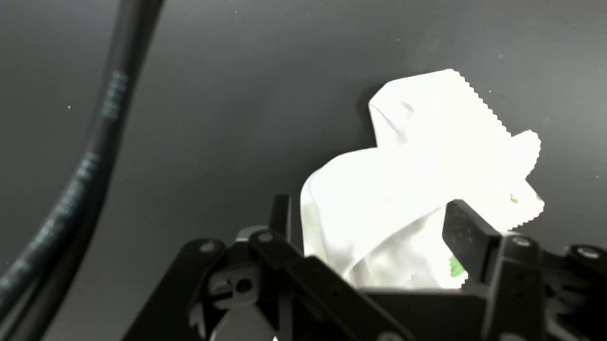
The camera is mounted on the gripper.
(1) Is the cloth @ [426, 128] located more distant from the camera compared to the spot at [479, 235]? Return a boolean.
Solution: True
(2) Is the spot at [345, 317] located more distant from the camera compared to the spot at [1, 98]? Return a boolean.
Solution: False
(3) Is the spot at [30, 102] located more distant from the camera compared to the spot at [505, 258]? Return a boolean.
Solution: True
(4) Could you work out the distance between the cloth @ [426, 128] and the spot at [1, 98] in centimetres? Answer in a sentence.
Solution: The cloth @ [426, 128] and the spot at [1, 98] sit about 22.4 centimeters from each other.
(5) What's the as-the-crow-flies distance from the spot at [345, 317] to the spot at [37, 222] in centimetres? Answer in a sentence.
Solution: The vector from the spot at [345, 317] to the spot at [37, 222] has a length of 21.1 centimeters.
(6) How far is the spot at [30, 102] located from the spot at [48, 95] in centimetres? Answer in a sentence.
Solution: The distance separating the spot at [30, 102] and the spot at [48, 95] is roughly 1.1 centimeters.
